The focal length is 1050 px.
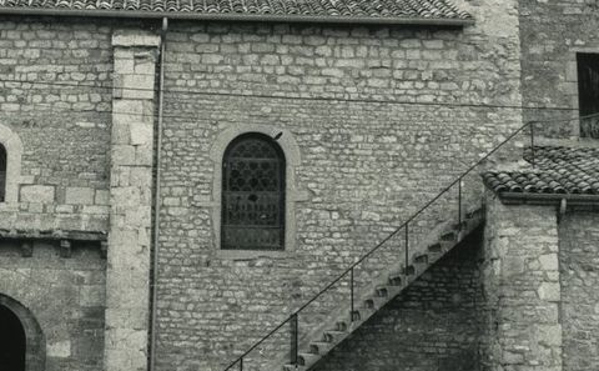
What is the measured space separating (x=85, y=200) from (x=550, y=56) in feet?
26.6

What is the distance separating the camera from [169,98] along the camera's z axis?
52.8ft

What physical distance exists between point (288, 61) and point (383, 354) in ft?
15.1

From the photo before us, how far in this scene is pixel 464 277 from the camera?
1629 cm

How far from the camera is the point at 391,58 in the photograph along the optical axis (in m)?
16.7

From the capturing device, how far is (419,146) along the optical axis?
16.5m

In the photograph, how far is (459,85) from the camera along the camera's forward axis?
1674 cm

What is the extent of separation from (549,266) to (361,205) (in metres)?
2.85

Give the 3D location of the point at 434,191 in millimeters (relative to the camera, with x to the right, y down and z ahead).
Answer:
(2037, 77, 16422)

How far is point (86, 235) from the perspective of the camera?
1550 centimetres

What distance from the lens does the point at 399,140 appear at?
16515 mm

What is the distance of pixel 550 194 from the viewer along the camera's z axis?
15.1 metres

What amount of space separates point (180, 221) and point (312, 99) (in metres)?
2.80

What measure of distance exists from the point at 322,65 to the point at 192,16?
217 centimetres

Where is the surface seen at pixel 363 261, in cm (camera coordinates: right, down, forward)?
(94, 112, 1614)

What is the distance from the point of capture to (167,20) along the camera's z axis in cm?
1618

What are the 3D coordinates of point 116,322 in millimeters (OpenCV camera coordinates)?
(-2636, 1976, 15249)

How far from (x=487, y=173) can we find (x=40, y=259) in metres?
6.69
